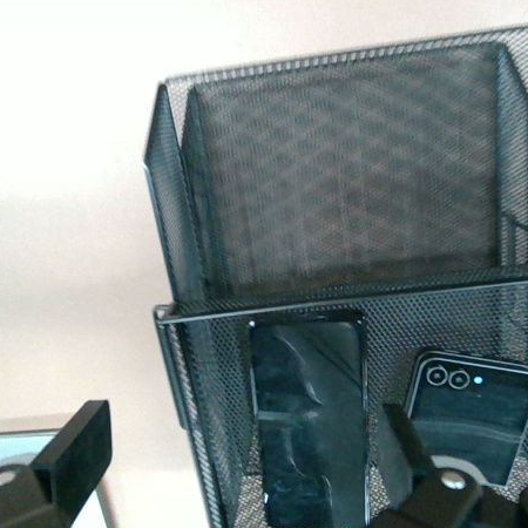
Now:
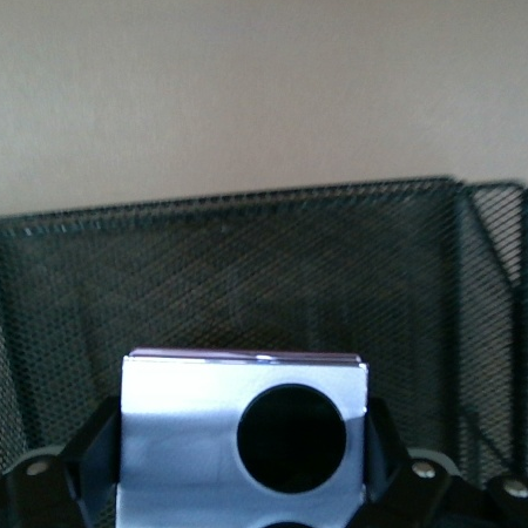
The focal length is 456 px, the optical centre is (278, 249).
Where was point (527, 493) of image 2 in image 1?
on the gripper
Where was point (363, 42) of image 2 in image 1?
out of view
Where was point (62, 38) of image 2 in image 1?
out of view
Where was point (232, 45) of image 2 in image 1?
out of view
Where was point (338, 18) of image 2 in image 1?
out of view
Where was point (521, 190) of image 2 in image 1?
out of view
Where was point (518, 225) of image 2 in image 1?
out of view
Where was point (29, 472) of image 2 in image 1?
on the gripper
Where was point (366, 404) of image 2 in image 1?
on the gripper
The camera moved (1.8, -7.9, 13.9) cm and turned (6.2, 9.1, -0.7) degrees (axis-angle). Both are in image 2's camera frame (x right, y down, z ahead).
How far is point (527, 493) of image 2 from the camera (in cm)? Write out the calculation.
In image 1: it moves with the camera, so can't triangulate
Depth by eye ≈ 9.8 cm
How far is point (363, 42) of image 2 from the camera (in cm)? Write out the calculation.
In image 1: out of view, so can't triangulate
Depth by eye ≈ 22.6 cm
